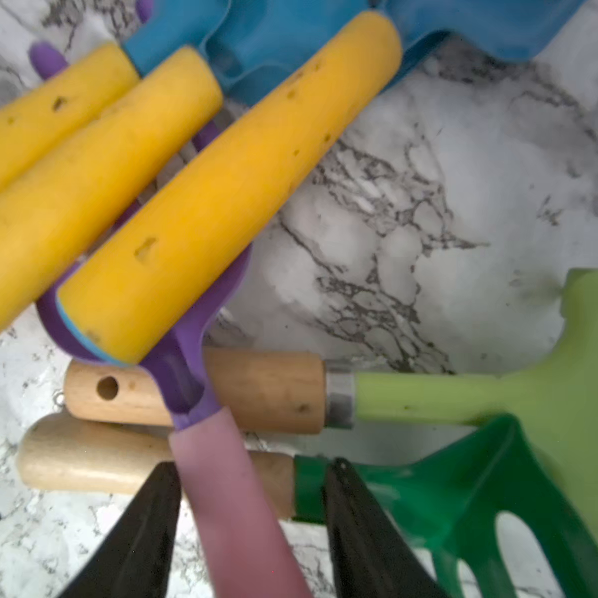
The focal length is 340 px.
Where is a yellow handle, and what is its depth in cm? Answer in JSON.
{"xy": [128, 295], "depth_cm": 6.9}
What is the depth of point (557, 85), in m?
0.117
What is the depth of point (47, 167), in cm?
7.8
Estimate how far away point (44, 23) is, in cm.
11.8
